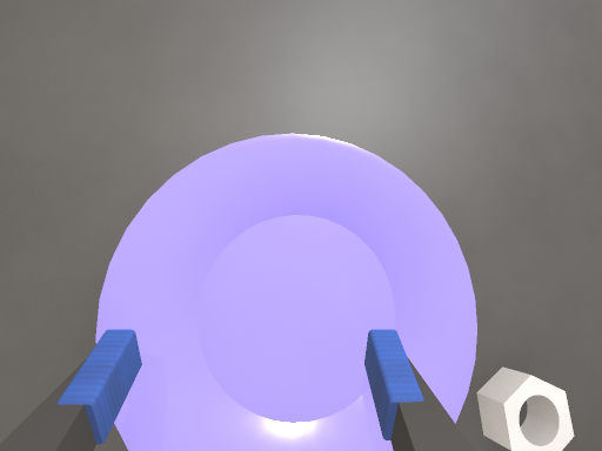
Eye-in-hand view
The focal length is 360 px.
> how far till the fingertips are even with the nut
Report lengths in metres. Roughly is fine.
0.02
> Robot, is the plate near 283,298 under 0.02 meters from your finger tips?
No.
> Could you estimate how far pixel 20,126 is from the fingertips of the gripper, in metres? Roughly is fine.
0.13
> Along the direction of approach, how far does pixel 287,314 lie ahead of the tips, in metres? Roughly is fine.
0.03
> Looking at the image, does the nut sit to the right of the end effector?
Yes.
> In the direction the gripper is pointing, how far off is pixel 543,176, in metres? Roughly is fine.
0.09
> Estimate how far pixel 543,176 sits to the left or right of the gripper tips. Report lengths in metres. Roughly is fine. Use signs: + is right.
0.15
